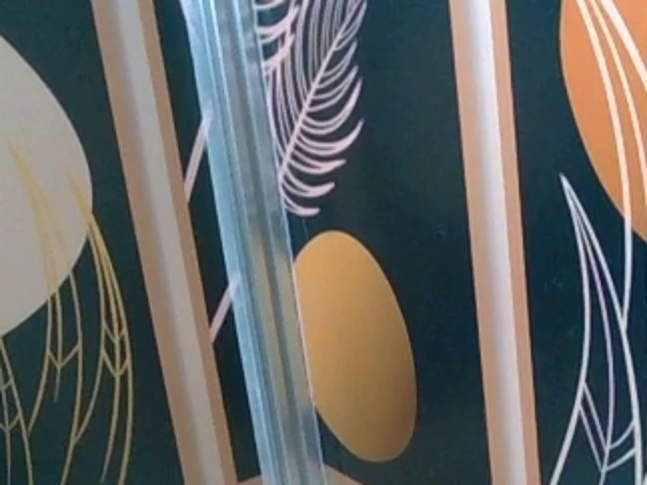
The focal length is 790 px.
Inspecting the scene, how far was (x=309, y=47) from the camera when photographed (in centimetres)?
55.8

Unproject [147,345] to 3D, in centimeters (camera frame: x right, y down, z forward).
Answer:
(-13.6, 8.1, 62.1)

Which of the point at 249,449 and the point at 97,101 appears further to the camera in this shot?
the point at 249,449

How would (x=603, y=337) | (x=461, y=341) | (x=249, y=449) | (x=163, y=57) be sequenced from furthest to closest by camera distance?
(x=249, y=449)
(x=163, y=57)
(x=461, y=341)
(x=603, y=337)

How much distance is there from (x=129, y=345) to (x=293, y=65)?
243 mm

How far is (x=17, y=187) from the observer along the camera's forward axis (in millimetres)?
570

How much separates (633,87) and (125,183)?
388mm

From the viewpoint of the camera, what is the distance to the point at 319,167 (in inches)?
22.77

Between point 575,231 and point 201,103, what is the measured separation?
345 millimetres

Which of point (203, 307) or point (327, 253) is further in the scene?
point (203, 307)

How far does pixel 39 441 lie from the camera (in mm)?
583

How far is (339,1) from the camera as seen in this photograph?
51.8 centimetres

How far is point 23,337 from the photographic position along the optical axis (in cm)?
57.5

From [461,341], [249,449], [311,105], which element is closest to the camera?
[461,341]

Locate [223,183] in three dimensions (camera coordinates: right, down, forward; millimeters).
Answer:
(-77, -45, 635)

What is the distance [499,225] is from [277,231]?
24.8 centimetres

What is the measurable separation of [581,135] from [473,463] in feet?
0.74

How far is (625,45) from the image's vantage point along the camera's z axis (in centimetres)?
34.0

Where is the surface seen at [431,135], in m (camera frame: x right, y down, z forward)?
(0.063, -0.061, 0.463)

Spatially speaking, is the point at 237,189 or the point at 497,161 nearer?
the point at 497,161

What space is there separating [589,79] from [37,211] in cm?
39.2

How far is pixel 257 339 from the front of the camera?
2.133 ft

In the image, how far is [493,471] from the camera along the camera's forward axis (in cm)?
46.9
